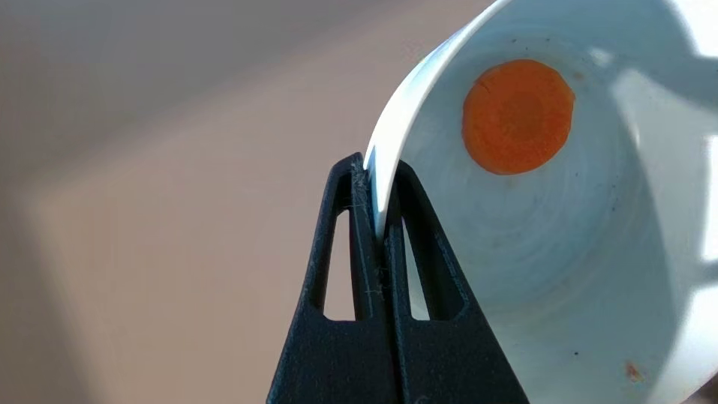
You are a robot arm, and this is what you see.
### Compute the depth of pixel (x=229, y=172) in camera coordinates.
27.9 centimetres

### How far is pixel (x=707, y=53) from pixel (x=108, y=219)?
27.4 centimetres

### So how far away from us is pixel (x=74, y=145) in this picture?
27.5 centimetres

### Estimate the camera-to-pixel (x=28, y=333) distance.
23.8 centimetres

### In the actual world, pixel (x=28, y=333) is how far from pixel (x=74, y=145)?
10.8 centimetres

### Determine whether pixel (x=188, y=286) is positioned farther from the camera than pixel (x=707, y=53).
yes

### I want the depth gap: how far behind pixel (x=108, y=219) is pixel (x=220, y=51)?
4.5 centimetres

